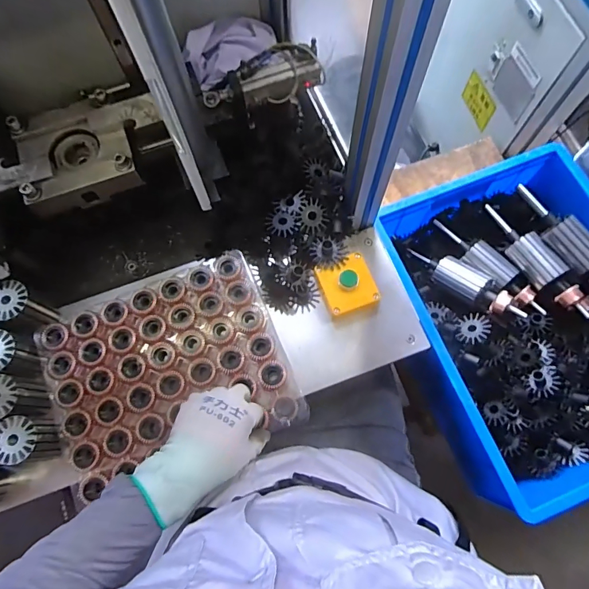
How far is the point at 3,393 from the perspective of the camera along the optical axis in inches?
20.34

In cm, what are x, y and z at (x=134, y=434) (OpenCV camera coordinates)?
(-20.2, 17.7, 53.9)

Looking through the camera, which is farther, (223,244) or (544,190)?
(544,190)

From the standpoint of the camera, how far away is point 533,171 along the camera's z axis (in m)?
0.731

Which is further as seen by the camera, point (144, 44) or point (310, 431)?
point (310, 431)

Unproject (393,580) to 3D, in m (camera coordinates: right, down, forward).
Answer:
(0.056, 0.162, 0.240)

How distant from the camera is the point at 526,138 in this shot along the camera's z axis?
0.830 meters

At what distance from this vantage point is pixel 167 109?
397 mm

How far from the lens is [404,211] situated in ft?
2.273

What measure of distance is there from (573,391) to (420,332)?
0.254m

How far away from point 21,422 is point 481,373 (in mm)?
622

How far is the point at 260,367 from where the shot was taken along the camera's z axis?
555 mm

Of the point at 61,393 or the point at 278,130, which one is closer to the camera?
the point at 61,393

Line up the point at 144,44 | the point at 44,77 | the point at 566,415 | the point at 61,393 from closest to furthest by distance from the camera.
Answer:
the point at 144,44
the point at 61,393
the point at 566,415
the point at 44,77

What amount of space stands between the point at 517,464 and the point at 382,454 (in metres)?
0.220

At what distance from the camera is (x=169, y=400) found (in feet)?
1.803

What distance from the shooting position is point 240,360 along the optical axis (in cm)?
55.9

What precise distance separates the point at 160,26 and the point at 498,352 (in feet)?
1.922

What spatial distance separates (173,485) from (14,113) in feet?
2.314

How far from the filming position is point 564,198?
0.725m

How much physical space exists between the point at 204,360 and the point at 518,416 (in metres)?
0.470

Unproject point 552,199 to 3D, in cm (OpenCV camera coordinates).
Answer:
(45.3, -16.7, 74.8)

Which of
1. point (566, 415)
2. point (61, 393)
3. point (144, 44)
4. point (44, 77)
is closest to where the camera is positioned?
point (144, 44)
